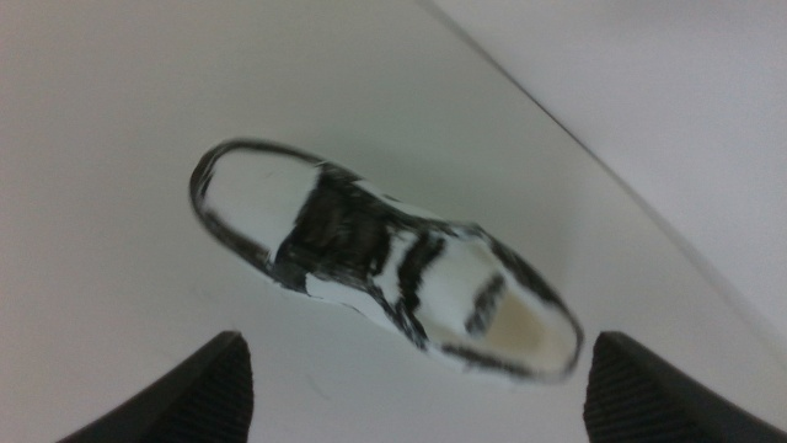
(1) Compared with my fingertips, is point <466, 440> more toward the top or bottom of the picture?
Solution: bottom
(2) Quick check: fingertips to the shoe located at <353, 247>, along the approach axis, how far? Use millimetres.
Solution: 79 mm
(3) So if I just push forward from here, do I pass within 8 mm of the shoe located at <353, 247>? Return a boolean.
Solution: false
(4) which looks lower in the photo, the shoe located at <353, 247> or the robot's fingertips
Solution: the robot's fingertips
